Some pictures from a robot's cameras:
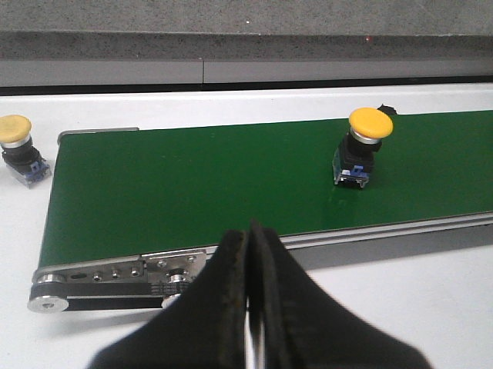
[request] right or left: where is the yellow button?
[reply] right
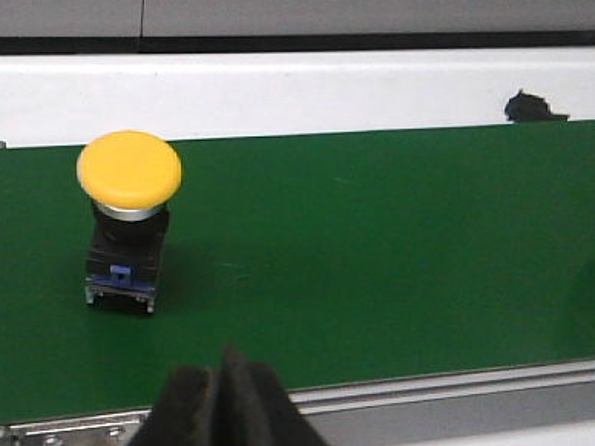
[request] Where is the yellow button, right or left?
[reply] left
